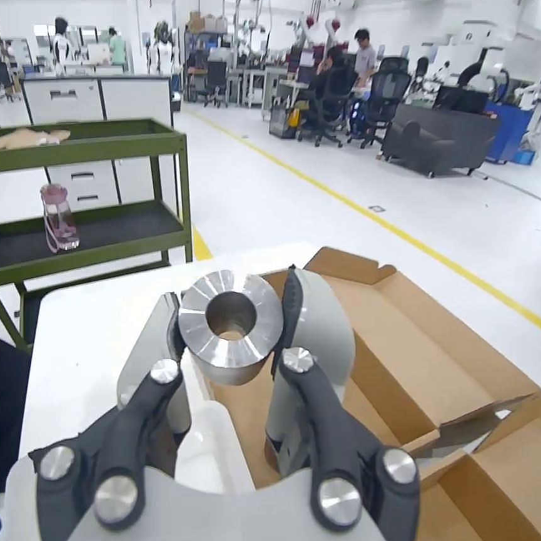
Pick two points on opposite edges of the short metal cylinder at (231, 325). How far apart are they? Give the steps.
Actual span ≈ 3.8 cm
Edge pixels: (189, 349), (279, 299)
Span in the image = √((279 - 189)² + (349 - 299)²) = 103 px
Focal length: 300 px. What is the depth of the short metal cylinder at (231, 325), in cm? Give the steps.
Distance from the camera = focal length · actual span / span in the image = 300 · 3.8 / 103 = 11.1 cm
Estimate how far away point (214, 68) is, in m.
4.880
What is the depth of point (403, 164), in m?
3.283
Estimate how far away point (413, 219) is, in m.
2.151
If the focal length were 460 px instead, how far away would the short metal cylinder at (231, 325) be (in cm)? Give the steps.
Distance from the camera = focal length · actual span / span in the image = 460 · 3.8 / 103 = 17.0 cm
